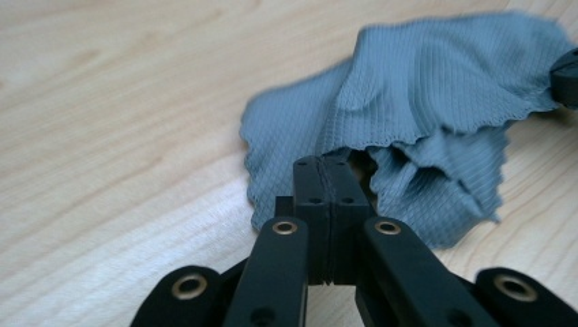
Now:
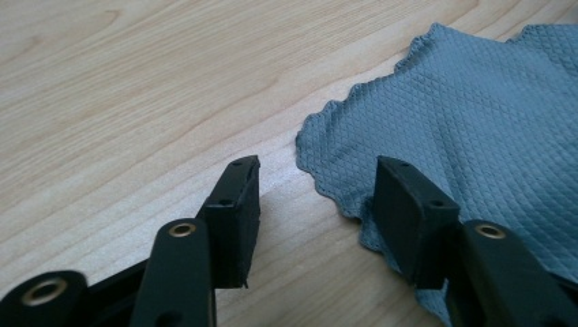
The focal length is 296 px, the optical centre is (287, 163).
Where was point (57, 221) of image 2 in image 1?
out of view
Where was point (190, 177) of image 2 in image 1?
[45, 275]
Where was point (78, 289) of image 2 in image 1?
on the gripper
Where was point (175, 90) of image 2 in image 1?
[49, 172]
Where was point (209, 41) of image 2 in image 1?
[97, 116]
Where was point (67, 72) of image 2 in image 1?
out of view
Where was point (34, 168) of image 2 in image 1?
out of view
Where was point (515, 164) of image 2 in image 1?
hidden
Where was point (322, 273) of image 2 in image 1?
out of view
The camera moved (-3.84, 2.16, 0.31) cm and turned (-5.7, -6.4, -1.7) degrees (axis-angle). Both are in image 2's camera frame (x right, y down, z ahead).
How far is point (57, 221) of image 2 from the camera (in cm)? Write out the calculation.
In image 1: out of view, so can't triangulate
Depth by eye ≈ 10.9 cm
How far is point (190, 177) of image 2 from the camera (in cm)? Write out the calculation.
In image 1: (45, 275)
Lens distortion: small
Corrected for the turn = (45, 275) rotated by (5.7, 6.4, 1.7) degrees = (99, 229)
Shift in x = 99 − 190 = -91 px
Pixels from centre = 99 − 287 = -188 px
Depth = (focal length × move right − pixels from centre × move ahead) / shift = (296 × (-3.84) − (-188) × 0.31) / (-91) = (-1136.64 − (-58.28)) / (-91) = -1078.36 / (-91) = 11.9 cm
